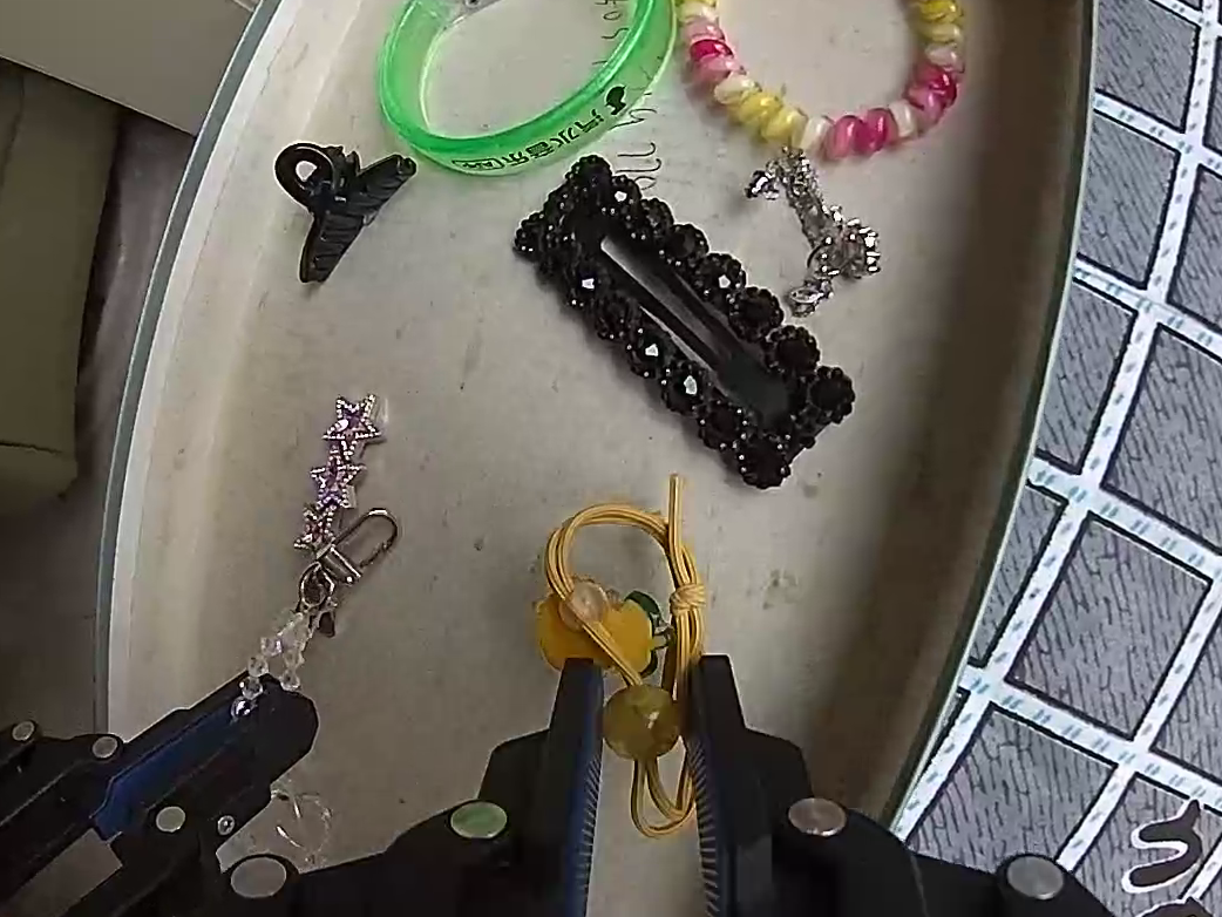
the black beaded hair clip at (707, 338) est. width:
30 millimeters.
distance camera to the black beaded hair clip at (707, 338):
138 millimeters.
